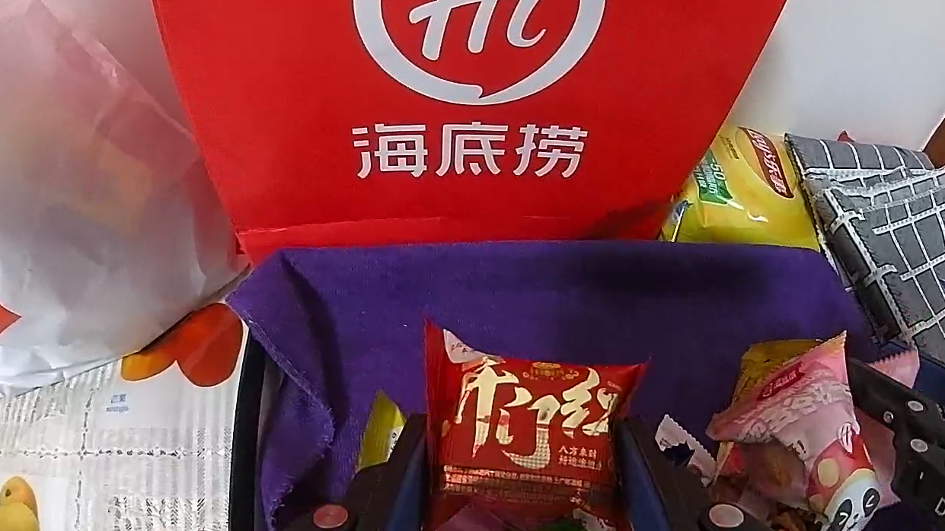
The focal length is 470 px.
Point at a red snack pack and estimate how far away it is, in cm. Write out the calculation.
Position in the image: (518, 433)
Opposite edges: (428, 424), (613, 459)
Apparent size = sqrt((613 - 428)**2 + (459 - 424)**2) = 188 px
True size ~ 4.5 cm
Depth = focal length * true size / apparent size = 470 * 4.5 / 188 = 11.2 cm
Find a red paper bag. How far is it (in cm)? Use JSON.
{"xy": [458, 7], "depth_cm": 12.8}
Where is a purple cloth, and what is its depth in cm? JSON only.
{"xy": [336, 316], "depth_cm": 21.6}
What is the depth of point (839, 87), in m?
0.311
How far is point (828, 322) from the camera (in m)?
0.245
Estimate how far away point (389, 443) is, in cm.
13.3
